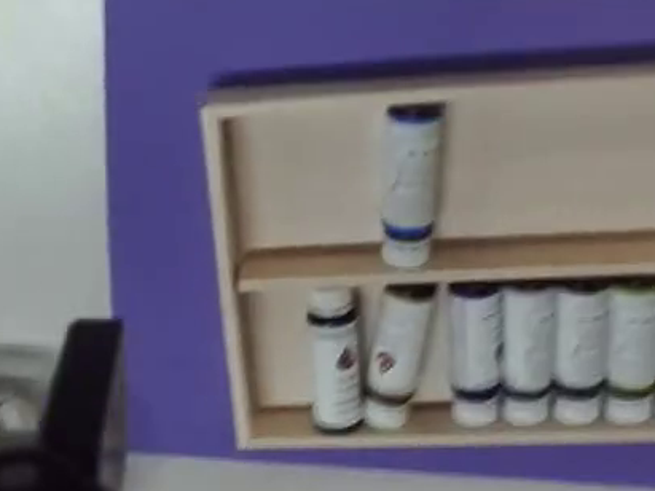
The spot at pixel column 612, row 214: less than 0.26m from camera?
no
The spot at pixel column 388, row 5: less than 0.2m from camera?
no
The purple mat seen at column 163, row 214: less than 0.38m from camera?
no
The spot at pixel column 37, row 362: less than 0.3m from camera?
no
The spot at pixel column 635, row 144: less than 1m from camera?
yes
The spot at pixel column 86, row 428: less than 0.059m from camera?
no
